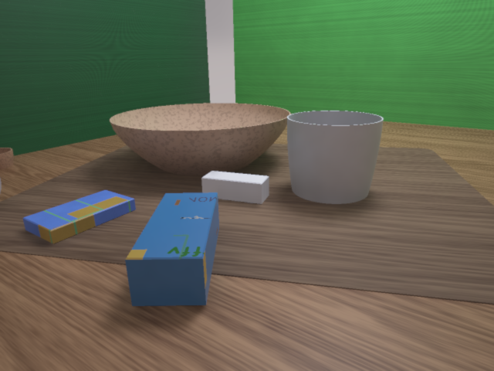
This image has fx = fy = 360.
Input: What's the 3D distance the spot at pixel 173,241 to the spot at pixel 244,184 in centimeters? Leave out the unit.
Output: 14
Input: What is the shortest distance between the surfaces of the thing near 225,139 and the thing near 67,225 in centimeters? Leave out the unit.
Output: 7
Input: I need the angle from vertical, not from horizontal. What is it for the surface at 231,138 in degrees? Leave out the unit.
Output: 24
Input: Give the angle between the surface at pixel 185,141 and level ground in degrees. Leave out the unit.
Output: 65
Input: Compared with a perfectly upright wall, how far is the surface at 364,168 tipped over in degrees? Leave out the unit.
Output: 6
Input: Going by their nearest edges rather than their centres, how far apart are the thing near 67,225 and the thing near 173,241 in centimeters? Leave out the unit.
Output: 6
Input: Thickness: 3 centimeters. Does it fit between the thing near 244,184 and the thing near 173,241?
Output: Yes.
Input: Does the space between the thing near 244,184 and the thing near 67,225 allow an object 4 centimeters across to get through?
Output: Yes.
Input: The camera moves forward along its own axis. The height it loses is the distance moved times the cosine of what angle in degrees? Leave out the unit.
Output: 70
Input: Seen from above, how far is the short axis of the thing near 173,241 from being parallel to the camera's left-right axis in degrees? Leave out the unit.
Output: 1
